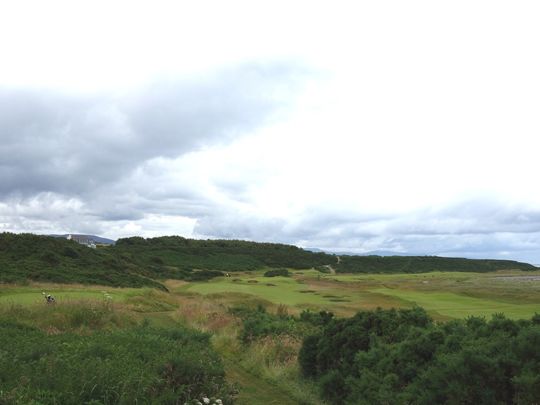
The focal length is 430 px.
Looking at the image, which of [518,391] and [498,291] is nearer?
[518,391]

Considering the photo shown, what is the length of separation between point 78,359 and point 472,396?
17.9 ft

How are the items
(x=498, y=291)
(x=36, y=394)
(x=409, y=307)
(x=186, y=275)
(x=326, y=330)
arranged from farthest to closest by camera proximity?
(x=186, y=275) > (x=498, y=291) > (x=409, y=307) > (x=326, y=330) > (x=36, y=394)

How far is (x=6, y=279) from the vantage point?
102 feet

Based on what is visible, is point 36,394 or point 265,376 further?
point 265,376

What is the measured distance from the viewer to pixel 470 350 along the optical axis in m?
6.08

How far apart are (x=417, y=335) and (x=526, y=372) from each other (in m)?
2.36

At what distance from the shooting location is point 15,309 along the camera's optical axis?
1364 centimetres

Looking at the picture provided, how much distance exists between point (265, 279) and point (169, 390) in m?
47.6

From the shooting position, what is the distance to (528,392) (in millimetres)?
5566

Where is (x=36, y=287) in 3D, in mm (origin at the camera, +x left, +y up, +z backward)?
(15752, -5741, -28552)

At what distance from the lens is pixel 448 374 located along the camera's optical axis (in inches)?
240

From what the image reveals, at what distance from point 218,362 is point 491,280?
6796 centimetres

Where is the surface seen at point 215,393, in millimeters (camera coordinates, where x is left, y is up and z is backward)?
(763, -2674, -5888)

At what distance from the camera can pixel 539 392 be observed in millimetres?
5587

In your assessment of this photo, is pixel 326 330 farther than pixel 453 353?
Yes

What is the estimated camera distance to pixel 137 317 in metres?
17.2

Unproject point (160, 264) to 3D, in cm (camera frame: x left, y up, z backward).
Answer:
(1900, -1078, -7350)

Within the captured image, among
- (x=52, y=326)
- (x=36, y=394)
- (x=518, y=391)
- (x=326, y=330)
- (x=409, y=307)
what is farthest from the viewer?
(x=409, y=307)

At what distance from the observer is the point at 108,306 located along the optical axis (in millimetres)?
16116

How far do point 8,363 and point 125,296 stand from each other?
860 inches

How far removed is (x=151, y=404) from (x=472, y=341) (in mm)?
5060

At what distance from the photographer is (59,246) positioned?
172 ft
